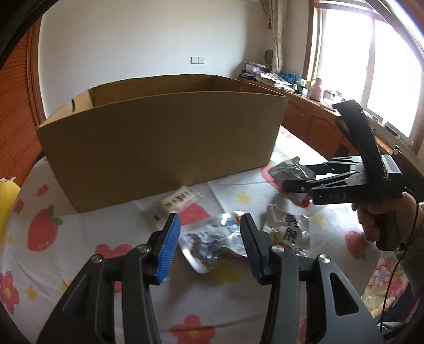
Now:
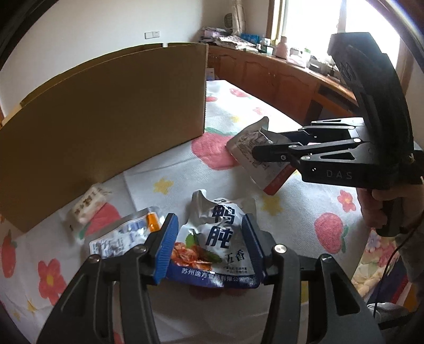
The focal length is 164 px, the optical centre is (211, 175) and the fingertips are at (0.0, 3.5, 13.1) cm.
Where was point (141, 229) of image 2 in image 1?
[234, 225]
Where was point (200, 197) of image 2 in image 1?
[274, 208]
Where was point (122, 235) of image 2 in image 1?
[217, 228]
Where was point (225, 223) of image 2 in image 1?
[294, 227]
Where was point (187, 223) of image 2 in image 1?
[264, 225]
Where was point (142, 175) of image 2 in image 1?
[226, 187]
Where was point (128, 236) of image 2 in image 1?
[226, 229]
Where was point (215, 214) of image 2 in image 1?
[287, 220]
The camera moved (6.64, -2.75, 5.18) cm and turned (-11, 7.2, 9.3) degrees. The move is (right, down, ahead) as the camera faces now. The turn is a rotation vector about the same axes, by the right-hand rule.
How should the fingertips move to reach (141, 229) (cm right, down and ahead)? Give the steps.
Same point in image 1: (234, 225)
Lens distortion: too large to triangulate
Depth ≈ 12.1 cm
Right of the camera ≈ -5.7 cm
Down from the camera ≈ 4.4 cm
From the fingertips = (right, down, depth) − fingertips = (-5.7, 4.4, 12.1) − (0.0, 3.5, 13.1) = (-5.7, 0.9, -1.0) cm
If I closed now, would that point be between the fingertips? no
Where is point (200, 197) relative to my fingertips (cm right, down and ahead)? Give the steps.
Same point in image 1: (274, 208)
Lens distortion: too large to triangulate
Depth ≈ 14.1 cm
Right of the camera = (x − centre x) × depth / focal length = (200 − 211) × 14.1 / 164 = -0.9 cm
Down from the camera = (y − centre y) × depth / focal length = (197 − 175) × 14.1 / 164 = 1.9 cm
From the fingertips = (right, down, depth) − fingertips = (-0.9, 1.9, 14.1) − (0.0, 3.5, 13.1) = (-0.9, -1.6, 1.0) cm
If I closed now, would that point be between the fingertips? maybe
